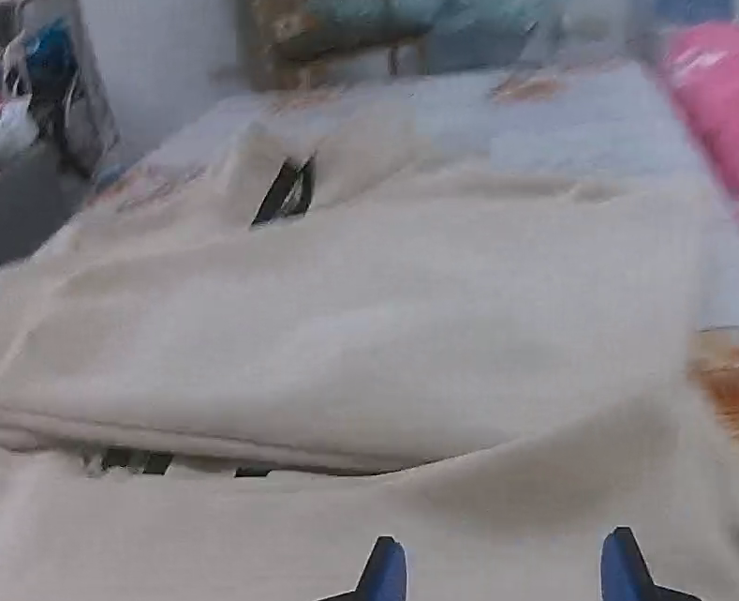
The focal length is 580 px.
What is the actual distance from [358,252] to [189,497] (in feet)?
0.492

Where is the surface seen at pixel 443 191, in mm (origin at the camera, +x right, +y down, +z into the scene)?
(43, -66, 345)

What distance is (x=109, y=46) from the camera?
1672mm

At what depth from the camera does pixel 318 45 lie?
1.423 metres

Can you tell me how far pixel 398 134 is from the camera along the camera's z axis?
393 mm

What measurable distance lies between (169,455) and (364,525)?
10.3cm

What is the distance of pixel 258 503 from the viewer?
0.649ft

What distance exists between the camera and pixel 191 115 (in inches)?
74.64

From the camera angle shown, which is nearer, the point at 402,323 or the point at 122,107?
the point at 402,323

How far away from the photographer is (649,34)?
1.642 m

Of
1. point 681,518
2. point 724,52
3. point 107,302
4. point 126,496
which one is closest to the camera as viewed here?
point 681,518

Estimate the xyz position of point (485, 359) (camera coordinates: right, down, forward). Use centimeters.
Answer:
(4.3, 2.2, 21.1)

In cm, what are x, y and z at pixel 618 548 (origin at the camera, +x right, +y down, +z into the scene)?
(4.6, 4.7, 9.4)

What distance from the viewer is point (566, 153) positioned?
41.0cm

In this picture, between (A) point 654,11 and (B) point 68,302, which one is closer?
(B) point 68,302

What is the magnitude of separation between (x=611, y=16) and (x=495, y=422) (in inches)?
77.93

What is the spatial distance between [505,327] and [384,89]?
51.8 cm

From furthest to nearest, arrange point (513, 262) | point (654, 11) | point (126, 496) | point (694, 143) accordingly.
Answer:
point (654, 11) → point (694, 143) → point (513, 262) → point (126, 496)

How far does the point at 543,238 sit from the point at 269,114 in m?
0.485

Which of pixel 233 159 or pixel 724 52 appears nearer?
pixel 233 159

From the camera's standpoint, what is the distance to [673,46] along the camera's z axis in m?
0.676

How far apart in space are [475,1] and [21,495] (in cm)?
199.2

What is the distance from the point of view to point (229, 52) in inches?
77.65
